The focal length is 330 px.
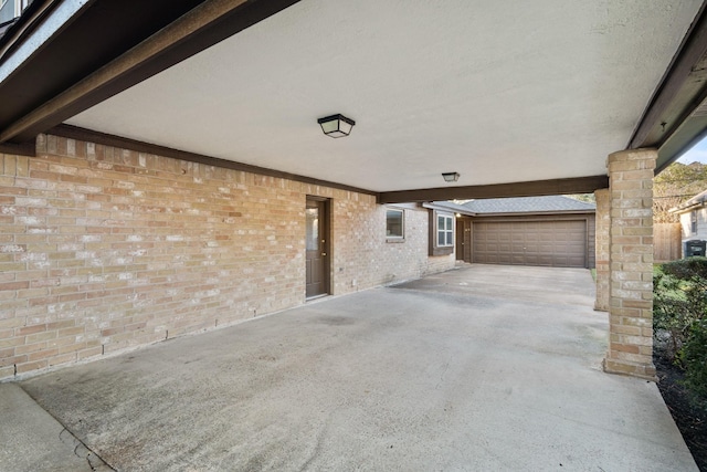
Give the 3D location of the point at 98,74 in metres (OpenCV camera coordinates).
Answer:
(-1.52, -0.97, 2.00)

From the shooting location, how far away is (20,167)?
3.28 metres

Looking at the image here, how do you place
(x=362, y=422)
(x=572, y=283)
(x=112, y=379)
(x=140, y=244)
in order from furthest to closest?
(x=572, y=283), (x=140, y=244), (x=112, y=379), (x=362, y=422)

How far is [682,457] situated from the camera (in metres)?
2.11

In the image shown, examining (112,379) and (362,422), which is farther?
(112,379)

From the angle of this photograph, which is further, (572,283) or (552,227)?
(552,227)

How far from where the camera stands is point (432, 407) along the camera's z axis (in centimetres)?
272

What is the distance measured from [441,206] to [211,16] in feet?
39.1

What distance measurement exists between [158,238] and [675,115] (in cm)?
541

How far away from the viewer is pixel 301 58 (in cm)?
218

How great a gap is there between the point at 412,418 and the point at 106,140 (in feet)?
14.2

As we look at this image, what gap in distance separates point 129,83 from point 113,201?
2455 mm

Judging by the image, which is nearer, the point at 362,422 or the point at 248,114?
the point at 362,422

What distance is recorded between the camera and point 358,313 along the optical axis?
5.98 metres

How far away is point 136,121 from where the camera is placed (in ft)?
11.2

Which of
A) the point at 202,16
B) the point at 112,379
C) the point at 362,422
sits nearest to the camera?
the point at 202,16

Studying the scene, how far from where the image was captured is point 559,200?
14.4 metres

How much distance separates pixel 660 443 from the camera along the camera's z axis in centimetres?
225

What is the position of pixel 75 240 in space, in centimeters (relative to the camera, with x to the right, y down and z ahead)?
(-302, 5, 362)

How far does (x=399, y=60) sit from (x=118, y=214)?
3677 millimetres

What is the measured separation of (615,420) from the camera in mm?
2535

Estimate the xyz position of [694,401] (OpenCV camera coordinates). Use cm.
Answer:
(256, 125, 251)

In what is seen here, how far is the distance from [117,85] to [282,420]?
2.53 metres
